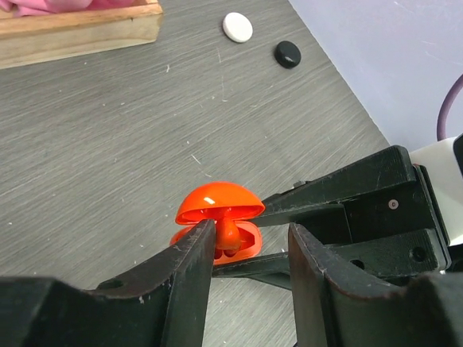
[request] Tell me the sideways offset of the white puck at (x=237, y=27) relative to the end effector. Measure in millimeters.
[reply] Around 27 mm to the left.
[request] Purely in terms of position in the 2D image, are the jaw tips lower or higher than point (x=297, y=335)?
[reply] The jaw tips are higher in the 2D image.
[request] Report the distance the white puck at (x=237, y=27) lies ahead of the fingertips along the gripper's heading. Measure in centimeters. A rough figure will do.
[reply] Around 44 cm to go.
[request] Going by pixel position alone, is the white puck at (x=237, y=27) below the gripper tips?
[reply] No.
